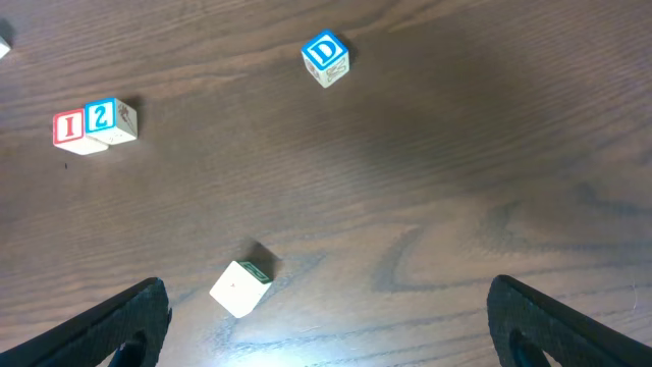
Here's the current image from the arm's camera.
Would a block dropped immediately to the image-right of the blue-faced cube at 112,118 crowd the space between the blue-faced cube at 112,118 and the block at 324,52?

yes

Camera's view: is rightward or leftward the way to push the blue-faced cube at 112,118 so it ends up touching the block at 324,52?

rightward

